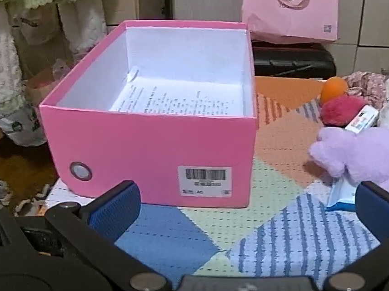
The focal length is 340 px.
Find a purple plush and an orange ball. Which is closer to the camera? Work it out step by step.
Purple plush: pixel (365, 153), depth ≈ 33.1 cm
Orange ball: pixel (334, 88), depth ≈ 49.2 cm
Comparison: 33.1 < 49.2
Closer to the camera: purple plush
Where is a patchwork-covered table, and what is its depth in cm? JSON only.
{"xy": [278, 232], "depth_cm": 30.2}
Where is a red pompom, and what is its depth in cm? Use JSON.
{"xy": [338, 111], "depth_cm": 44.5}
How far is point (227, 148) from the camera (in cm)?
28.6
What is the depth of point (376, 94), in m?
0.477
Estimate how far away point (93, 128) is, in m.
0.275
